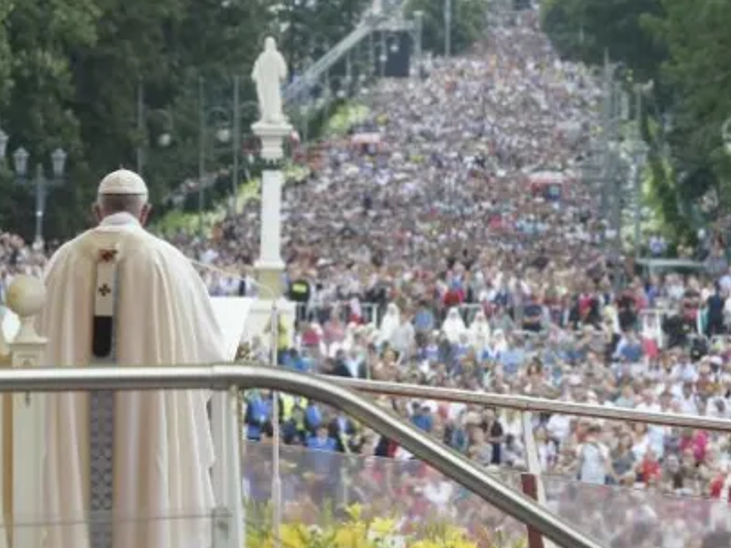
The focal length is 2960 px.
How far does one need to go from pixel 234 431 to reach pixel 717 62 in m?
53.9

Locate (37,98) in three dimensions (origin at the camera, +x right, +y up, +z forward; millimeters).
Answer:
(-5892, 3149, 53229)

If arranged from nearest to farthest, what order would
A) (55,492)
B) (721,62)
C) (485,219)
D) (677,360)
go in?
(55,492)
(677,360)
(721,62)
(485,219)

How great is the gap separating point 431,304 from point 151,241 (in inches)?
1354

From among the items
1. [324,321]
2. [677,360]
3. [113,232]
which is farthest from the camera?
[324,321]

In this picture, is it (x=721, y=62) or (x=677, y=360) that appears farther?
(x=721, y=62)

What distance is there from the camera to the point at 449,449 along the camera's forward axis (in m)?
4.85

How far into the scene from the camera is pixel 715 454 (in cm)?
1162

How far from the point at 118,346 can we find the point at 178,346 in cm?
16

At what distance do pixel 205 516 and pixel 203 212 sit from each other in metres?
61.4

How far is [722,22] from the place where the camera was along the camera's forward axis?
57.1 meters

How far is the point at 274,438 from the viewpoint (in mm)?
6905

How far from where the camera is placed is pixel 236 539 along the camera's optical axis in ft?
16.0

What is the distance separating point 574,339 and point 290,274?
46.9 ft

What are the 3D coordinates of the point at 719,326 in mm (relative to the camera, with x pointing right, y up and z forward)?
(4583, -680, 38407)

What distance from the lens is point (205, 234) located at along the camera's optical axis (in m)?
63.0

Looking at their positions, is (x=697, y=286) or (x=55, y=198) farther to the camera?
(x=55, y=198)

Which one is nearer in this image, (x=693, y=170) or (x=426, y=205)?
(x=693, y=170)

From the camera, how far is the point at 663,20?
217 ft

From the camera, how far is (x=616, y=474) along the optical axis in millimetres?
13576

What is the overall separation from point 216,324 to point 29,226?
46781mm

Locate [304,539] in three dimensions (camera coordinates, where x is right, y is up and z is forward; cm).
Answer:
(-11, -50, 560)

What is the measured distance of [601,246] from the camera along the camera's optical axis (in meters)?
67.9
